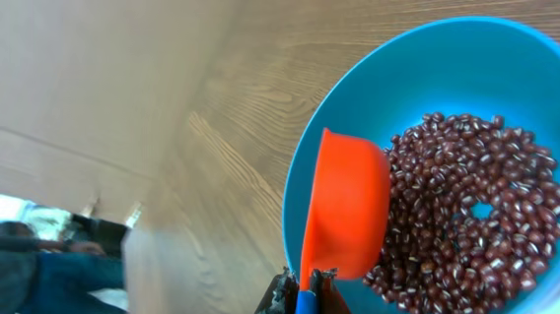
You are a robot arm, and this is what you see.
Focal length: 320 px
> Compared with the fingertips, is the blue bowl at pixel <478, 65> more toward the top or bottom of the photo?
top
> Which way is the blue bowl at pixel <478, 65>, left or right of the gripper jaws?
right
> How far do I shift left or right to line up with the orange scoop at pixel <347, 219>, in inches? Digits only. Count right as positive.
+0.5
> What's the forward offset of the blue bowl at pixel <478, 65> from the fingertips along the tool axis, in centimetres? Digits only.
11.5
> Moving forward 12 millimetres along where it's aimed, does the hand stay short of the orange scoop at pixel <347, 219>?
yes
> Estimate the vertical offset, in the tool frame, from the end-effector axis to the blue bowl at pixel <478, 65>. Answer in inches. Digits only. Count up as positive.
+2.1
